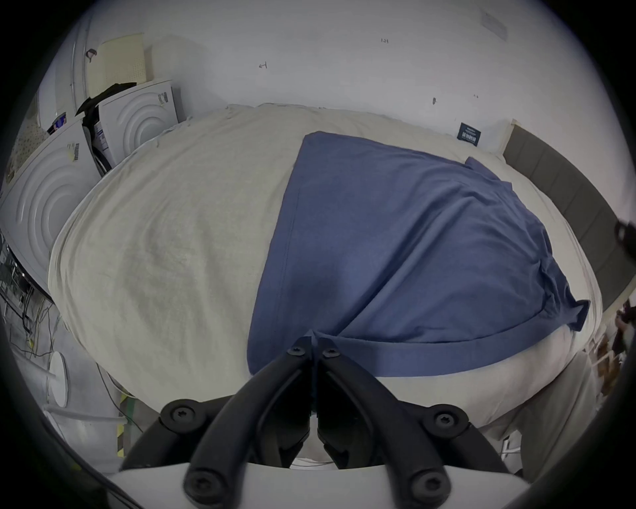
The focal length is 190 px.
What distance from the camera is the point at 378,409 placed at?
0.047m

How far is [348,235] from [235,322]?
0.141 meters

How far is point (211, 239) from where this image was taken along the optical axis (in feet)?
0.611

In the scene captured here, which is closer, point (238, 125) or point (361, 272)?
point (361, 272)

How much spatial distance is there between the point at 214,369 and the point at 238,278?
8.3 centimetres

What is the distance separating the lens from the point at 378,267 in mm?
180

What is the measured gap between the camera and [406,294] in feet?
0.557

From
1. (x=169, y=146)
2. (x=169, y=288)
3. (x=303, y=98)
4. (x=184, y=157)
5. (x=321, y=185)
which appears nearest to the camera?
(x=169, y=288)

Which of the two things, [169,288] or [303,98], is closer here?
[169,288]

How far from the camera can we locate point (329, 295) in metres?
0.163

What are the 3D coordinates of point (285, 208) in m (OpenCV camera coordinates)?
(-0.039, -0.057, 0.219)

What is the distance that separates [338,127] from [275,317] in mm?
508

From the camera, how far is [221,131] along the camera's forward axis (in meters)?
0.430

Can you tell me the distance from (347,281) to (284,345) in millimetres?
79

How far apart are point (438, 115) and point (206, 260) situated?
1.304 meters

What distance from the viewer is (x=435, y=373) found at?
0.131 metres

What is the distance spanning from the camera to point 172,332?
0.413 feet

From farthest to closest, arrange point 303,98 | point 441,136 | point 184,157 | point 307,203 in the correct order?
1. point 303,98
2. point 441,136
3. point 184,157
4. point 307,203

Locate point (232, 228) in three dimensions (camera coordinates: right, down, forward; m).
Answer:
(-0.096, -0.030, 0.197)

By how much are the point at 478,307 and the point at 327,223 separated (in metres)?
0.210

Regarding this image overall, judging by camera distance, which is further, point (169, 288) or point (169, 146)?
point (169, 146)

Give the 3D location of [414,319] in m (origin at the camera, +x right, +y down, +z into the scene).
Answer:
(0.092, 0.061, 0.158)

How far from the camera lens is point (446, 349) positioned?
0.142m
